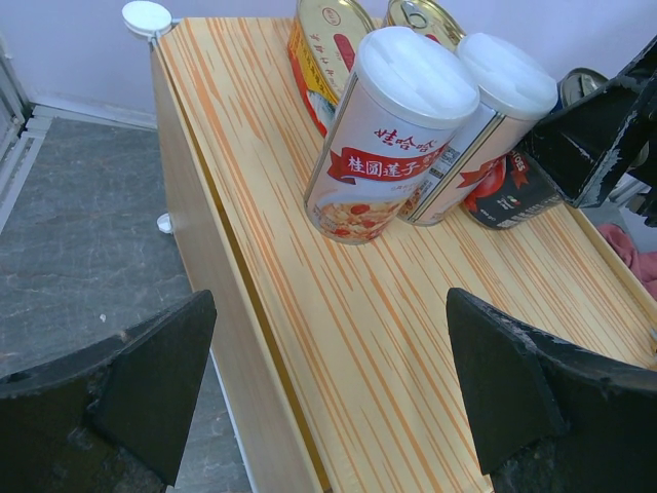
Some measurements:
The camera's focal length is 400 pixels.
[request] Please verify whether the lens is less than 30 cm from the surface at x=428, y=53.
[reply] Yes.
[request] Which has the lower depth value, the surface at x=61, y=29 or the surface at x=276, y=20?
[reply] The surface at x=276, y=20.
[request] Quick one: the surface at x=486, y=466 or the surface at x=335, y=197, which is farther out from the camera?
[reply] The surface at x=335, y=197.
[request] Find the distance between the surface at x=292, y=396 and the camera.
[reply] 21.1 cm.
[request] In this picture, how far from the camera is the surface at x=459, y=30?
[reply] 37.7 cm.
